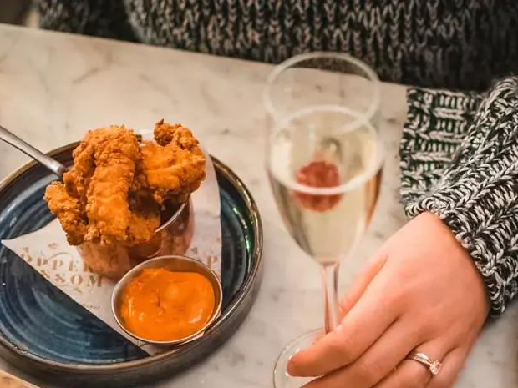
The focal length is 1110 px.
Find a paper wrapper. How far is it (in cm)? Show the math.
Pixel: (101, 288)
Edges: (43, 274), (220, 224)
Apparent size = √((220 - 43)² + (274 - 224)²) = 184 px
True size ≈ 12.9 cm
Depth = focal length · true size / apparent size = 1110 · 12.9 / 184 = 77.8 cm
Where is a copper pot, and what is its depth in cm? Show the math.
Pixel: (142, 252)
Edges: (88, 267), (194, 225)
Apparent size = √((194 - 88)² + (267 - 225)²) = 114 px
True size ≈ 7.6 cm
Depth = focal length · true size / apparent size = 1110 · 7.6 / 114 = 74.0 cm
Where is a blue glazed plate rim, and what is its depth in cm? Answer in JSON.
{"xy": [128, 365], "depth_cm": 70.3}
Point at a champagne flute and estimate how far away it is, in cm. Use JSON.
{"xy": [322, 179], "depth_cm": 62.5}
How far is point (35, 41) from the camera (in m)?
0.936
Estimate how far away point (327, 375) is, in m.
0.693
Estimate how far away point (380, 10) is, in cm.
82.2
